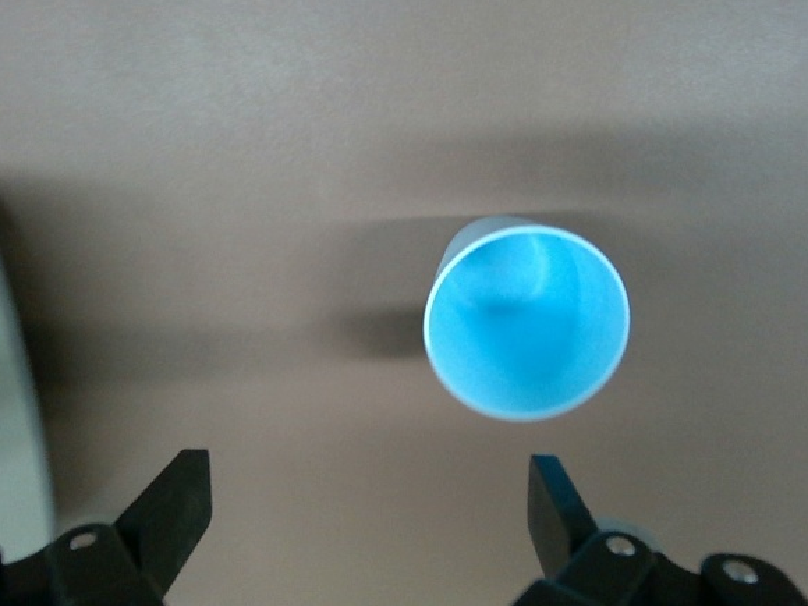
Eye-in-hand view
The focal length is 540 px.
Q1. Lateral offset, tool tip to the blue cup near (528, 304)?
1. right: 7.4 cm
2. left: 7.4 cm
A1. 1. right: 7.4 cm

Q2. How much distance separates the camera from the blue cup near (528, 304)?
1. 13.7 cm
2. 27.8 cm
3. 56.2 cm
4. 113.6 cm
A2. 2. 27.8 cm

Q3. Vertical misalignment, gripper frame, to the blue cup near (528, 304): how much and which way?
1. down: 3.9 cm
2. up: 3.9 cm
A3. 2. up: 3.9 cm

